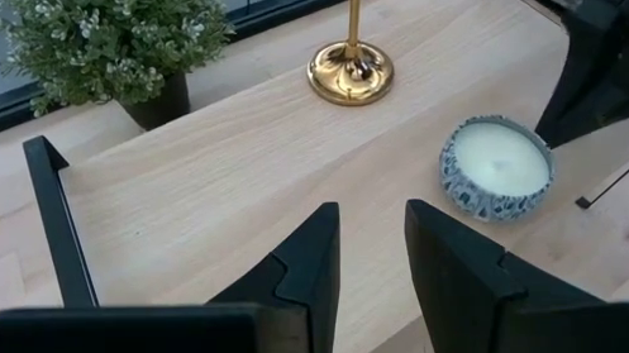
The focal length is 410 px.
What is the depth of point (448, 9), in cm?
36.4
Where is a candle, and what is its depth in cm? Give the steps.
Position in the image: (498, 172)
Edge pixels: (447, 141), (542, 196)
Size in pixels = sqrt((542 - 447)^2 + (196 - 141)^2) = 110 px
Real size ≈ 5.8 cm
Distance = focal length * real size / size in pixels = 410 * 5.8 / 110 = 21.6 cm
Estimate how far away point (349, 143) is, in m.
0.281
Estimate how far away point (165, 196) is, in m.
0.257
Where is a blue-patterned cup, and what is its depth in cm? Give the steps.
Position in the image: (489, 206)
Edge pixels: (450, 139), (540, 199)
Size in pixels = sqrt((540 - 450)^2 + (199 - 139)^2) = 108 px
Real size ≈ 5.8 cm
Distance = focal length * real size / size in pixels = 410 * 5.8 / 108 = 22.0 cm
